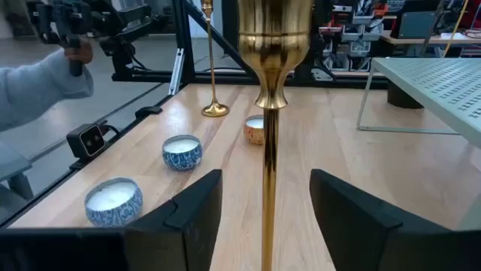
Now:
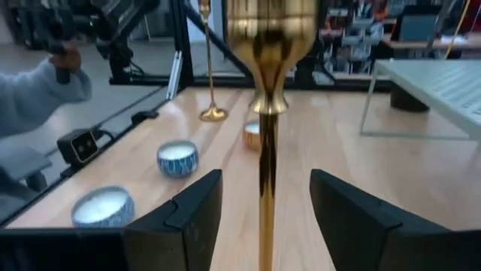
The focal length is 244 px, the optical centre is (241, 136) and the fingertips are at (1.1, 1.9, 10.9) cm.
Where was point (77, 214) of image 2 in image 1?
[89, 203]
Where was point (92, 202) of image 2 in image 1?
[103, 193]
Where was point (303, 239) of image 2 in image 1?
[301, 228]
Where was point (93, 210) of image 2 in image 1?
[105, 200]
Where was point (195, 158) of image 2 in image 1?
[199, 152]
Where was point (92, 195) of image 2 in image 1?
[102, 186]
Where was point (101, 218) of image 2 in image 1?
[113, 207]
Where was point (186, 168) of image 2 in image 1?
[190, 162]
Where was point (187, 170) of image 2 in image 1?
[191, 163]
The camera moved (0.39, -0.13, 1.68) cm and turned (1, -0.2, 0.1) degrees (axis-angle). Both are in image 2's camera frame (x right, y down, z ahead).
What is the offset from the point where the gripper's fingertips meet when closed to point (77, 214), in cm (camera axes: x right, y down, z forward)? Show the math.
In image 1: (89, 203)
Lens distortion: small
With the camera's turn undone = (89, 203) rotated by (-1, 0.2, -0.1) degrees = (90, 208)
Disparity in x = 90 - 77 = 13 px
Pixels from centre = 90 - 241 = -151 px
Depth = (focal length * move right - pixels from centre * move ahead) / disparity = (244 * 0.39 - (-151) * 1.68) / 13 = (95.16 - (-253.68)) / 13 = 348.84 / 13 = 26.8 cm
Right of the camera ~ -18.4 cm
Down from the camera ~ 8.7 cm
Offset = (right, down, depth) - fingertips = (-18.4, 8.7, 26.8) - (1.1, 1.9, 10.9) = (-19.5, 6.8, 15.9) cm
Between the fingers? no
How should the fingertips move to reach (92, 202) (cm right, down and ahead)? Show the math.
In image 1: (103, 193)
Lens distortion: small
With the camera's turn undone = (103, 193) rotated by (-1, 0.2, -0.1) degrees = (104, 198)
Disparity in x = 104 - 92 = 12 px
Pixels from centre = 104 - 241 = -137 px
Depth = (focal length * move right - pixels from centre * move ahead) / disparity = (244 * 0.39 - (-137) * 1.68) / 12 = (95.16 - (-230.16)) / 12 = 325.32 / 12 = 27.1 cm
Right of the camera ~ -16.8 cm
Down from the camera ~ 7.5 cm
Offset = (right, down, depth) - fingertips = (-16.8, 7.5, 27.1) - (1.1, 1.9, 10.9) = (-17.9, 5.6, 16.2) cm
Between the fingers? no
